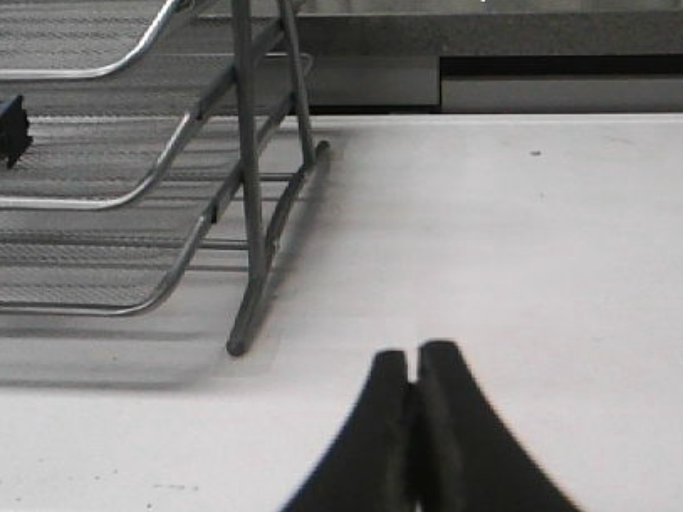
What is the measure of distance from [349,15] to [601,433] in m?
0.45

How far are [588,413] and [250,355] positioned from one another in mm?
177

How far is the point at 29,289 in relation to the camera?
0.52m

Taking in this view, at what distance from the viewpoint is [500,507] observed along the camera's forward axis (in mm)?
74

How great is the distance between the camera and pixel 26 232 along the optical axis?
57.9 cm

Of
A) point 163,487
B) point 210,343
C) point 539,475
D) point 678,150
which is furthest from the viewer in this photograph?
point 678,150

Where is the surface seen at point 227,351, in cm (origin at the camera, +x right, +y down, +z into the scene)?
(-6.0, 5.0, 45.3)

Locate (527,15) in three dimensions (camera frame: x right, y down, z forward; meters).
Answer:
(0.158, -0.204, 0.680)

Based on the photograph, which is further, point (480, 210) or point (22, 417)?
point (480, 210)

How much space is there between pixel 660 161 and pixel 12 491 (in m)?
0.49

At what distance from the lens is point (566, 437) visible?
0.38 m

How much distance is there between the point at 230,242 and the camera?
0.54m

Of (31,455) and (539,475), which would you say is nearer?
(539,475)

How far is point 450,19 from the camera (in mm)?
693

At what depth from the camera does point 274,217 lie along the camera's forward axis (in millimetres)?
542

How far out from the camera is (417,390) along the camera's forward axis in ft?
0.33

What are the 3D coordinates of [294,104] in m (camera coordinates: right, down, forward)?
(-0.035, -0.112, 0.612)

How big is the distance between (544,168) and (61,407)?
38.0 centimetres

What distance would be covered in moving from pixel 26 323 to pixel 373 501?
459 millimetres

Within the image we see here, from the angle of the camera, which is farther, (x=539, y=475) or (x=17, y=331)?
(x=17, y=331)

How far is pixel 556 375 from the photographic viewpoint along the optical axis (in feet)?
1.37

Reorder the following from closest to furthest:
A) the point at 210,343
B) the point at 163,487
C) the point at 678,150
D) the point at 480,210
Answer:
1. the point at 163,487
2. the point at 210,343
3. the point at 480,210
4. the point at 678,150
